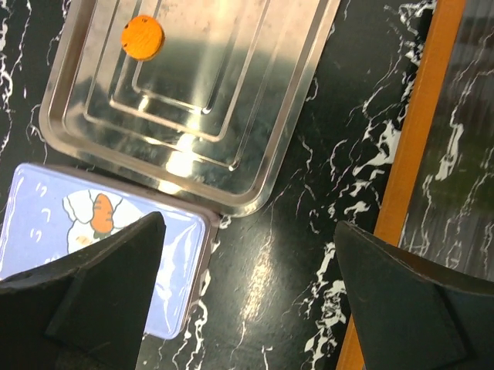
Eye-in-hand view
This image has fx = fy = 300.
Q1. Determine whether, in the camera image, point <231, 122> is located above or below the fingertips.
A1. Above

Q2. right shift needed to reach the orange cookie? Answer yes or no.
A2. No

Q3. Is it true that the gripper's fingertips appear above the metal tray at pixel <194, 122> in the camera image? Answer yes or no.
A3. No

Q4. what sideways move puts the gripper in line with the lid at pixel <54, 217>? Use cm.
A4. left: 17.8

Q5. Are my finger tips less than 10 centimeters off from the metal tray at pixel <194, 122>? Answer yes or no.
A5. No

